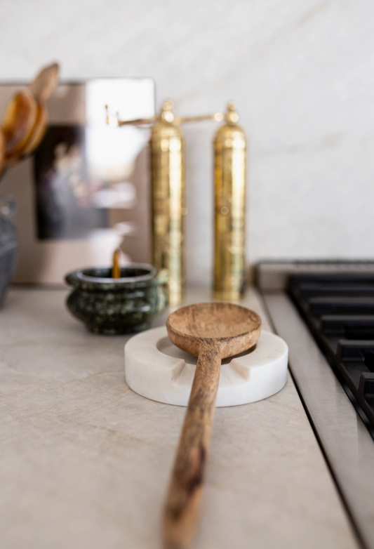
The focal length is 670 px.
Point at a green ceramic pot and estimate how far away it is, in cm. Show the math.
Location: (117, 298)
Opposite edges: (67, 301), (166, 295)
Apparent size = √((166 - 67)² + (301 - 295)²) = 99 px
Actual size ≈ 9.2 cm
Distance from the camera = focal length · actual size / apparent size = 670 · 9.2 / 99 = 62.3 cm
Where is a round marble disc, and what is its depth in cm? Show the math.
Location: (179, 368)
Opposite edges: (125, 367), (286, 373)
Apparent size = √((286 - 125)² + (373 - 367)²) = 161 px
Actual size ≈ 12.1 cm
Distance from the camera = focal length · actual size / apparent size = 670 · 12.1 / 161 = 50.4 cm
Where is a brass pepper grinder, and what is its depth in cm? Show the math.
Location: (168, 192)
Opposite edges: (164, 103), (172, 304)
Apparent size = √((172 - 164)² + (304 - 103)²) = 201 px
Actual size ≈ 21.6 cm
Distance from the camera = focal length · actual size / apparent size = 670 · 21.6 / 201 = 72.0 cm
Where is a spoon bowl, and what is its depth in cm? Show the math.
Location: (214, 328)
Opposite edges: (166, 327), (260, 328)
Apparent size = √((260 - 166)² + (328 - 327)²) = 94 px
Actual size ≈ 7.6 cm
Distance from the camera = focal length · actual size / apparent size = 670 · 7.6 / 94 = 54.2 cm
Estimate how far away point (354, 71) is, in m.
0.776
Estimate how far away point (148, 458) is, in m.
0.437
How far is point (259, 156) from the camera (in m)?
0.803
